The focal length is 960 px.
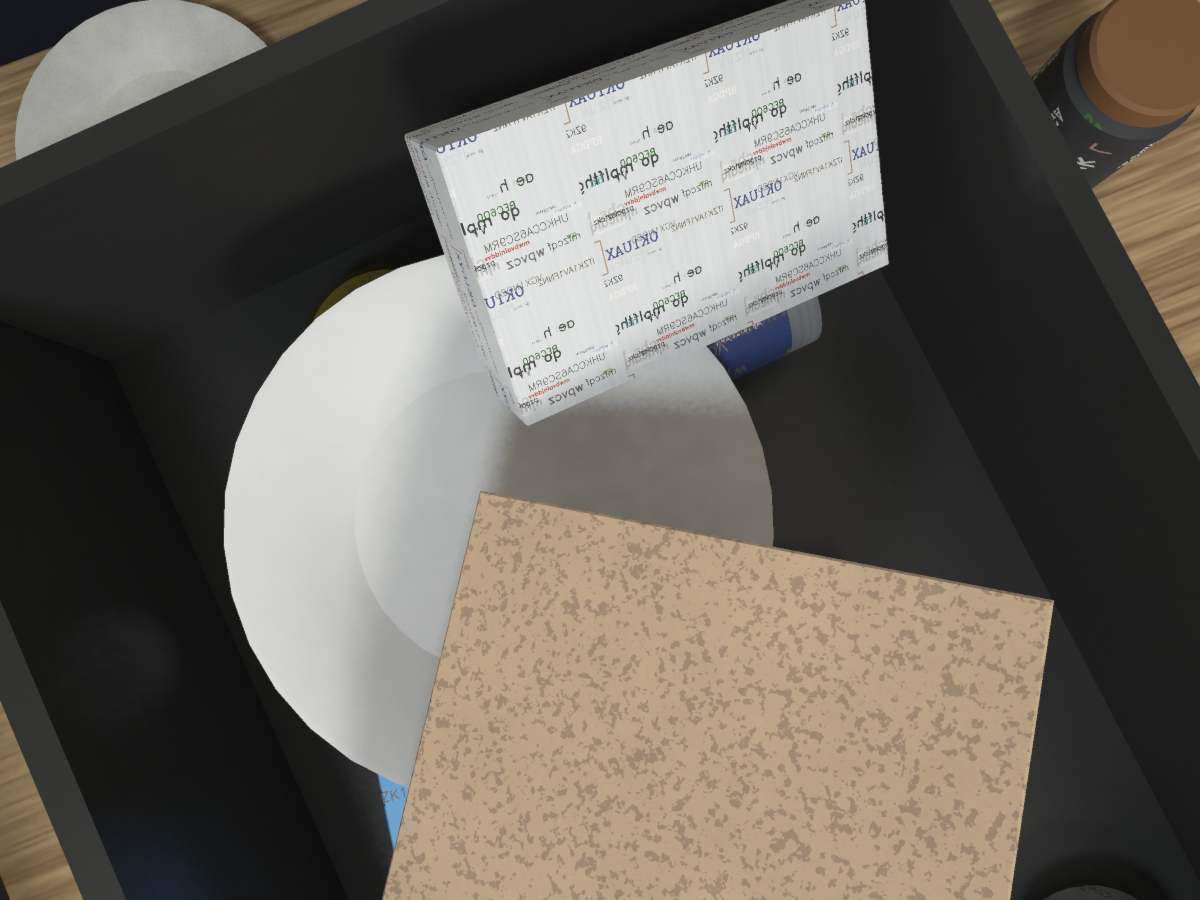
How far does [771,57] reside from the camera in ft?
1.090

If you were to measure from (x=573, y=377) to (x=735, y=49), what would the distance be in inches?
4.90

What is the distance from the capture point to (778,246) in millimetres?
364

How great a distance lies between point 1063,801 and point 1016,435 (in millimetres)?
186

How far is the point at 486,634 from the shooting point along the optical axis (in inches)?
12.32

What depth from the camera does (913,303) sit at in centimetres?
47.6

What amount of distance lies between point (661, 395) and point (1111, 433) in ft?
0.567

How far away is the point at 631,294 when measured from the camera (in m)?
0.345

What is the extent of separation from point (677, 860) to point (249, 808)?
220 millimetres

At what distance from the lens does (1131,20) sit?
407mm

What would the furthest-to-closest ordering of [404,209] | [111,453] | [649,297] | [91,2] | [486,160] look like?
[91,2]
[404,209]
[111,453]
[649,297]
[486,160]

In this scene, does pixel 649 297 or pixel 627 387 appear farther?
pixel 627 387

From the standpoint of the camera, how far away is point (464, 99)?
0.404 m

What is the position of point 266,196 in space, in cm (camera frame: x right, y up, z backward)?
(-14.0, 10.7, -40.5)

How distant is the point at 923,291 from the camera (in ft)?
1.506

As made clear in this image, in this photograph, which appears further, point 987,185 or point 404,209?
point 404,209

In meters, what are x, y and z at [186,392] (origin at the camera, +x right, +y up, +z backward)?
(-0.210, 0.029, -0.490)
